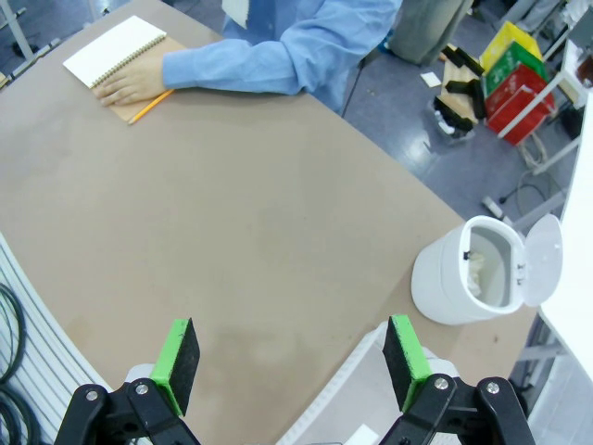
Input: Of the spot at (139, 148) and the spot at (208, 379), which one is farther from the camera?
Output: The spot at (139, 148) is further.
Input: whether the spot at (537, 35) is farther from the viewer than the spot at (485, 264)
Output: yes
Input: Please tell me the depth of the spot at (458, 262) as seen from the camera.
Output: Looks like 39.5 centimeters.
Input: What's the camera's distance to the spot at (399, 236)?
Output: The camera is 54.1 centimeters from the spot at (399, 236).
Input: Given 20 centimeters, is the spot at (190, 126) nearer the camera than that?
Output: no
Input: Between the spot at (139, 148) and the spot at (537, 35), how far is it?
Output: Just about 443.7 centimeters.
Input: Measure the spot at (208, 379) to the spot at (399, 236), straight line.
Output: Straight line: 37.1 centimeters.
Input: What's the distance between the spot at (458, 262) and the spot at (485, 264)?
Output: Around 13.1 centimeters.
